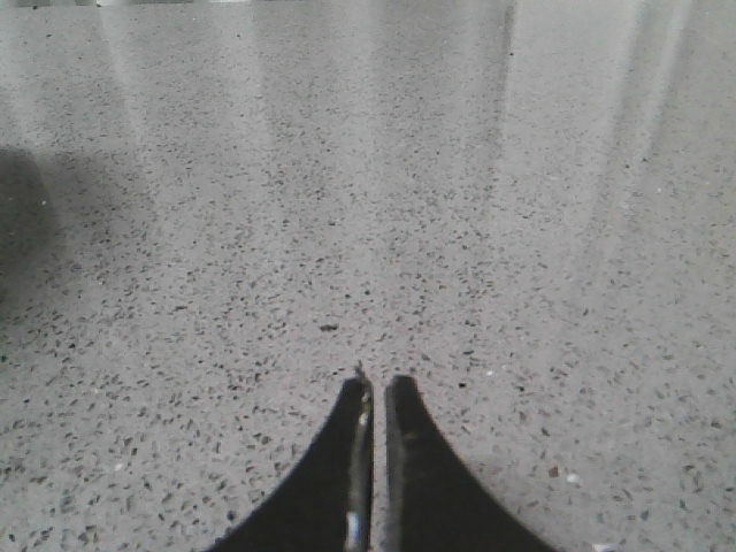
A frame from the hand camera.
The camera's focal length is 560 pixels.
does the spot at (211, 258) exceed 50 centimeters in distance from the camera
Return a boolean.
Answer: False
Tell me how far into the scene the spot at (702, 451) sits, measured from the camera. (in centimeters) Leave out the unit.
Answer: 15
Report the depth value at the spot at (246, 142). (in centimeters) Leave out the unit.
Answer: 32
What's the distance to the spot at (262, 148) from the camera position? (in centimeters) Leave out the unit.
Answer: 31
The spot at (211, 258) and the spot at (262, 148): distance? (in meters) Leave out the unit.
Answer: 0.10
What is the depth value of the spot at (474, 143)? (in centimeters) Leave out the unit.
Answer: 31
